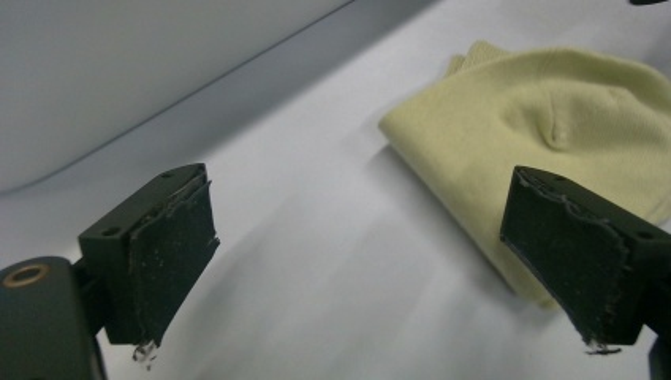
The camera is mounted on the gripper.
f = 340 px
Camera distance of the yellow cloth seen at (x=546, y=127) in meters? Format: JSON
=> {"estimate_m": 0.120}
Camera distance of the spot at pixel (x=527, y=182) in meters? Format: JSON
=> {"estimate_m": 0.085}
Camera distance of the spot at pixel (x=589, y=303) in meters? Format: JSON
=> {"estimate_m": 0.068}
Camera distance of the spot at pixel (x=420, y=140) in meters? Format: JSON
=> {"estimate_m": 0.110}
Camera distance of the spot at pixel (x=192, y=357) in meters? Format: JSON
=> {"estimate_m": 0.104}
